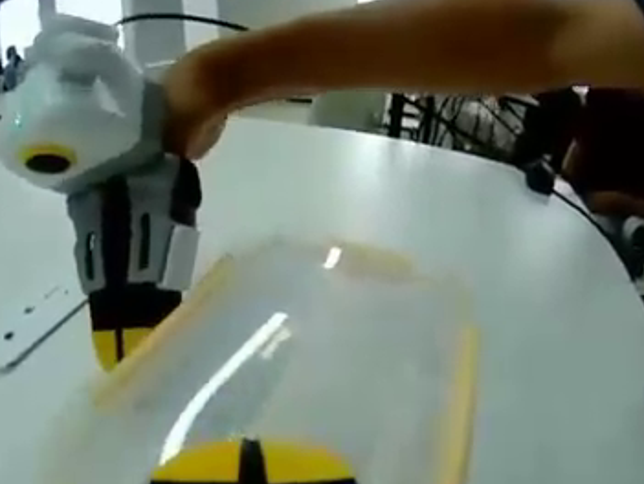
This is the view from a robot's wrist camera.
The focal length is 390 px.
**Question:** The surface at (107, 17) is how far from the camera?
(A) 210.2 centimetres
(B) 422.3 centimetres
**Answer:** B

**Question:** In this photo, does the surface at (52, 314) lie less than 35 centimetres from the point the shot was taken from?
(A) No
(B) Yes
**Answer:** B

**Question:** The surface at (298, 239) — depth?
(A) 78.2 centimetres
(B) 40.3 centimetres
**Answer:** B

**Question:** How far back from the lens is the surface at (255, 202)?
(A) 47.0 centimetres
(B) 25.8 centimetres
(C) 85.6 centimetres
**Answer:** A

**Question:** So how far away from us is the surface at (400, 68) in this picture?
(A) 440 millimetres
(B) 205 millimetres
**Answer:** B

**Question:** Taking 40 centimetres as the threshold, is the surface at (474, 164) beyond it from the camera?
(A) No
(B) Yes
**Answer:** B

